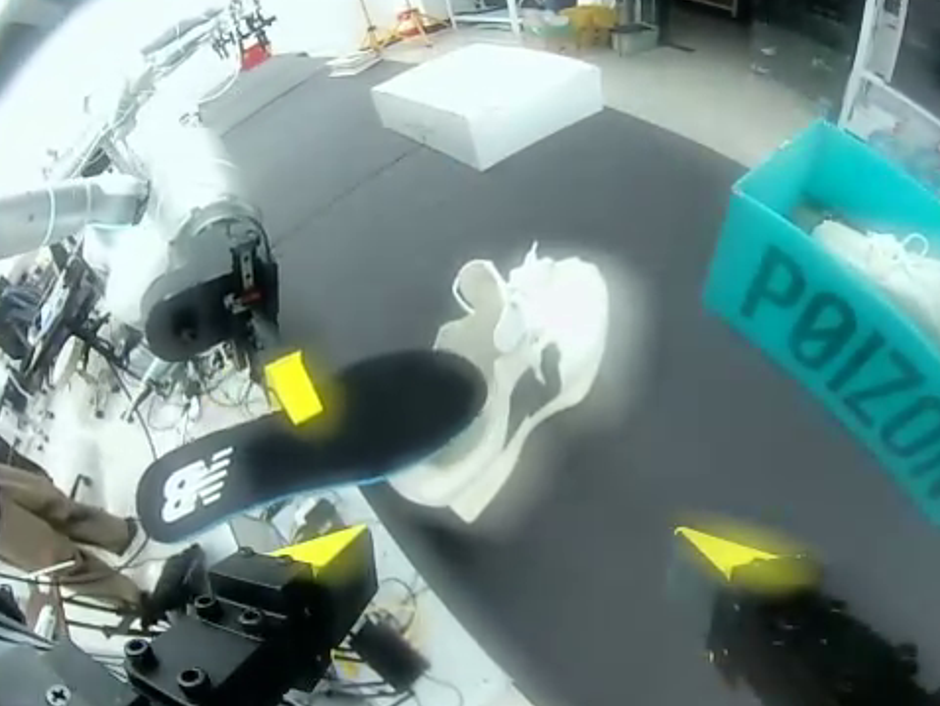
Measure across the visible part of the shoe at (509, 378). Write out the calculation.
Actual size ≈ 24.9 cm
Edge pixels: (463, 519), (548, 259)
Size in pixels = √((548 - 463)² + (519 - 259)²) = 274 px
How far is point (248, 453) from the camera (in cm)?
20.0
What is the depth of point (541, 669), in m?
0.294
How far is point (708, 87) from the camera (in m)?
2.166
